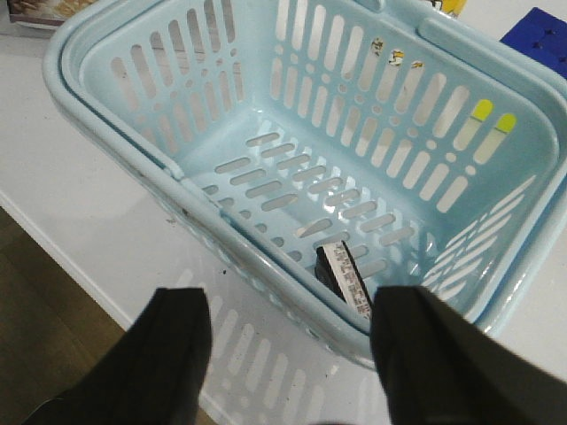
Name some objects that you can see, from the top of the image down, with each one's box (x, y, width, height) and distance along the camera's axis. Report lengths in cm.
1. light blue plastic basket: [44, 0, 523, 365], 38.5 cm
2. dark blue object: [501, 8, 66, 70], 45.1 cm

